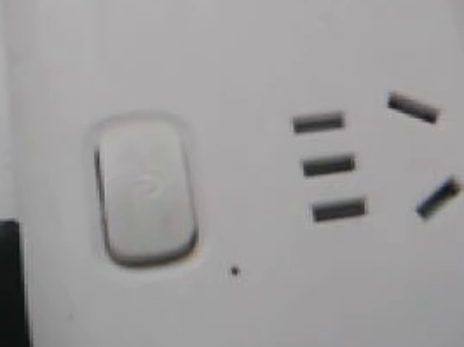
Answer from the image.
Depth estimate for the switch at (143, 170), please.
4.4 in
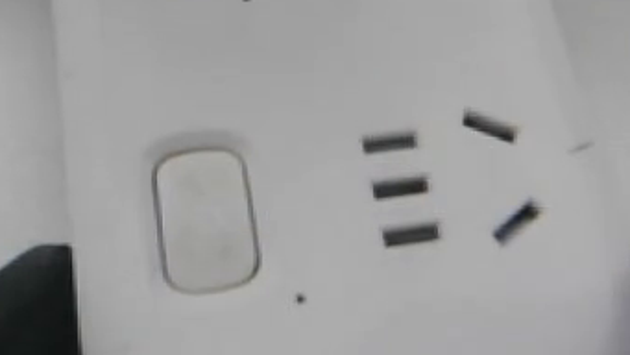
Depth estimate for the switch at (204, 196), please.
4.4 in
